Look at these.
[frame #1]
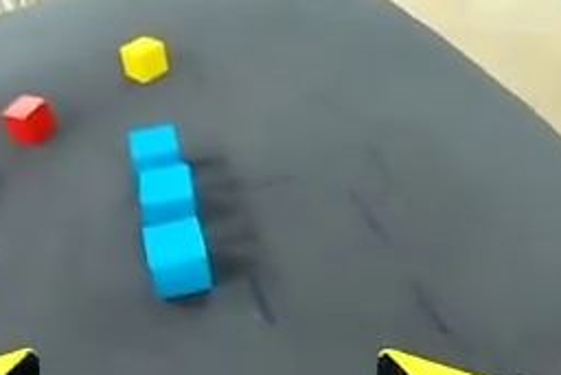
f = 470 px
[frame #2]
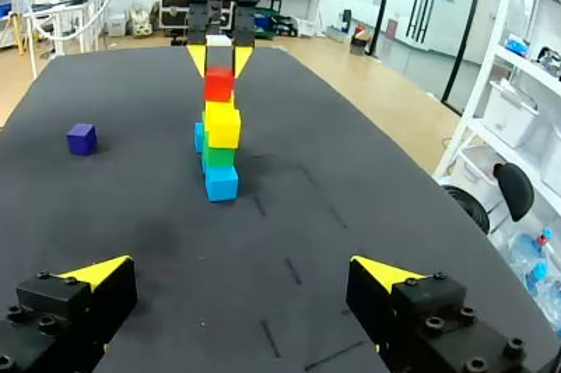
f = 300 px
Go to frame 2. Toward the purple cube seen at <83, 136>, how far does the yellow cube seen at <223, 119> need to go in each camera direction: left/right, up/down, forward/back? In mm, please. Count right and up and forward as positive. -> -189, -10, +46
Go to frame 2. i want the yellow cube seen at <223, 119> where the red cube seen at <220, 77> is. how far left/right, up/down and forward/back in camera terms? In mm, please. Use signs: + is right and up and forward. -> -5, +47, +12
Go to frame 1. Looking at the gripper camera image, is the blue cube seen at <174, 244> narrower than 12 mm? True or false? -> false
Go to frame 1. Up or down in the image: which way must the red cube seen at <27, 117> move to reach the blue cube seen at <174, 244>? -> down
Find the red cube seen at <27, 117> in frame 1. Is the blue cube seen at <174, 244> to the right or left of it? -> right
